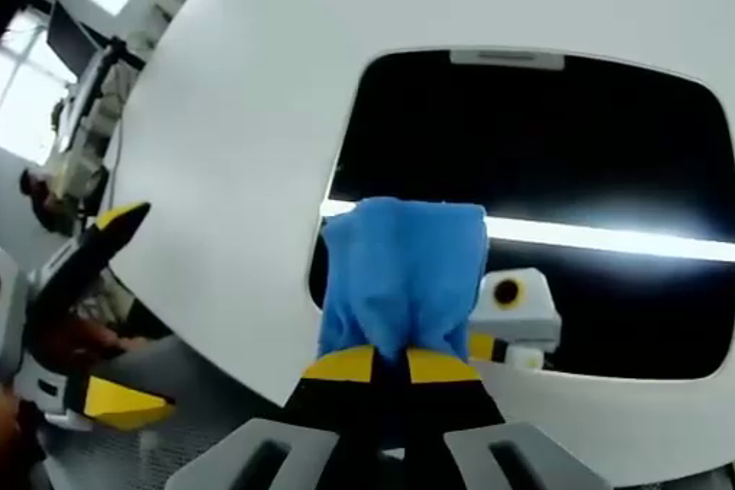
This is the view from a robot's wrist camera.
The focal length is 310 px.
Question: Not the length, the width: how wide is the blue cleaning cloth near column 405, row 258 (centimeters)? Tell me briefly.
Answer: Somewhere near 6.0 cm.

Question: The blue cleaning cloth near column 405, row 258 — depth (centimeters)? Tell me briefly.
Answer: 11.4 cm, roughly.

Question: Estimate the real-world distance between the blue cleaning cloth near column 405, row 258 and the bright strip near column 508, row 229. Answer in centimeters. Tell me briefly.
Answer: 5.0 cm or so.

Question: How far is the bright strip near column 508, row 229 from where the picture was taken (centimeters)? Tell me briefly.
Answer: Roughly 12.7 cm from the viewpoint.

